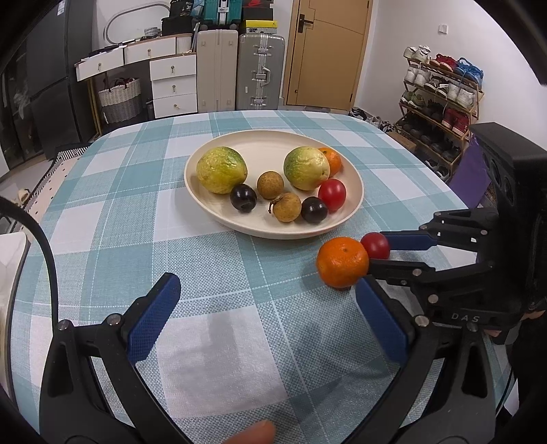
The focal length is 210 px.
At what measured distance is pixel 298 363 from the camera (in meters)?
0.128

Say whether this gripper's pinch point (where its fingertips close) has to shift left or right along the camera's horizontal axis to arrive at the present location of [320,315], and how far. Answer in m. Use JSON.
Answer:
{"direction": "right", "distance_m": 0.045}

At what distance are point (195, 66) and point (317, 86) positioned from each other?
1.476 metres

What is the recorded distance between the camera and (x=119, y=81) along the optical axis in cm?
124.5

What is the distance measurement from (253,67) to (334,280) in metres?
1.742

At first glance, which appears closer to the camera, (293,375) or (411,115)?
(293,375)

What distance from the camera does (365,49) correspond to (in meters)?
1.797

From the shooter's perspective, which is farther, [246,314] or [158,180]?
[158,180]

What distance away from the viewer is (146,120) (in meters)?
1.521

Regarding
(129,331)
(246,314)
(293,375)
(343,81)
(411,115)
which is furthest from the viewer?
(343,81)

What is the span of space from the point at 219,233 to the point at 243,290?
0.226 ft

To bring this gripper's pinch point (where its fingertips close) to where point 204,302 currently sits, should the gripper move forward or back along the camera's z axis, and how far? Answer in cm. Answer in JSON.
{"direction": "forward", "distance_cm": 2.8}

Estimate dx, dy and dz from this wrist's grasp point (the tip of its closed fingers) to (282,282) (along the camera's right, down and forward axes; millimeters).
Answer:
(14, 27, 52)

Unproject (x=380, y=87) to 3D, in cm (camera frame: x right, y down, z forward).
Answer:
(135.5, -151.7, 192.1)

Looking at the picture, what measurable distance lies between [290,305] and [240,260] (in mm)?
63

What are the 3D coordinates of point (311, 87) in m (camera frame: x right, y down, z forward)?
(0.512, -1.497, 2.119)

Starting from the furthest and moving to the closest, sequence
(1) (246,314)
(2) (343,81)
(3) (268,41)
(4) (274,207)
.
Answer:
(2) (343,81), (3) (268,41), (4) (274,207), (1) (246,314)

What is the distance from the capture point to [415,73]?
1.197 metres

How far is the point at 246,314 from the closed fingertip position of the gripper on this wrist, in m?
0.056

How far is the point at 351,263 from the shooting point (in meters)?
0.159

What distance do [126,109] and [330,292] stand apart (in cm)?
201.0

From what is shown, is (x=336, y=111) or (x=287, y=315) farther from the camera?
(x=336, y=111)

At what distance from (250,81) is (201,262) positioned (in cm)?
171.3

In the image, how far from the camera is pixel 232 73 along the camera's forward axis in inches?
55.37

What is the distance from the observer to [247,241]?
211mm

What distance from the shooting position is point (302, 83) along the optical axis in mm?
2067

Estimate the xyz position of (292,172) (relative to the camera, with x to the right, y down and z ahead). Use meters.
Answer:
(0.030, -0.049, 0.248)
